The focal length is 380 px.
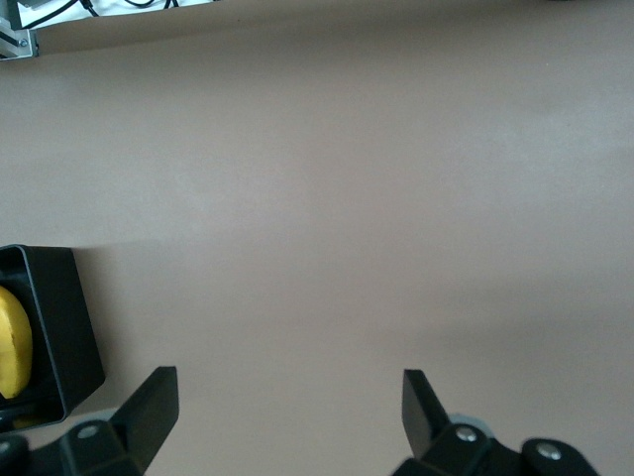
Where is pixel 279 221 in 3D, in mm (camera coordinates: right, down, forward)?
(-60, -27, 580)

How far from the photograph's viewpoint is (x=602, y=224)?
55.4 centimetres

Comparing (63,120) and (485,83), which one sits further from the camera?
(63,120)

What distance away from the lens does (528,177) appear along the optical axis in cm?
55.8

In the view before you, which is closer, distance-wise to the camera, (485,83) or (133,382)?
(485,83)

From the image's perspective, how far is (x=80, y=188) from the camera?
0.595m

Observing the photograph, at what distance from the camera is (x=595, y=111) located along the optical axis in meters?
0.551

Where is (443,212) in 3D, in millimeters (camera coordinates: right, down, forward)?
(183, -40, 566)

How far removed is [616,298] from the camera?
555mm

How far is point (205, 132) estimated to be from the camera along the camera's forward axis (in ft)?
1.910

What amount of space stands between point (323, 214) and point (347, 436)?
34.0 centimetres

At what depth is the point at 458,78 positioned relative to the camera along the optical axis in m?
0.560

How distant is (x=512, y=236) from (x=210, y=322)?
472 millimetres

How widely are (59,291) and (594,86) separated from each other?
0.824m

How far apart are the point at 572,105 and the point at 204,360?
667 millimetres

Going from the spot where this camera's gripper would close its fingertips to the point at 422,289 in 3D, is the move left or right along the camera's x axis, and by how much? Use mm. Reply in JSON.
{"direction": "right", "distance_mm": 164}

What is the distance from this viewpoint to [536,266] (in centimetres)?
56.0

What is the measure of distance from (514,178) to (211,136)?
45.6 cm

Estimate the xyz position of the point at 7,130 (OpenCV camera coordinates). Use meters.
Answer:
(-0.492, -0.172, 0.599)

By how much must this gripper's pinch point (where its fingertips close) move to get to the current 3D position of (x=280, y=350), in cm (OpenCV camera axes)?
(-4.8, 10.9, 42.0)

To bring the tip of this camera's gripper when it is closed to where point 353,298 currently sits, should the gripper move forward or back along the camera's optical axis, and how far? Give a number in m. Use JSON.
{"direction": "forward", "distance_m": 0.413}

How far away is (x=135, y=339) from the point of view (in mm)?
596

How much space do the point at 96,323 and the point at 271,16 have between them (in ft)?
1.790

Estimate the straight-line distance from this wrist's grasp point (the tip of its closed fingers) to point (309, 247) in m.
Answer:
0.417
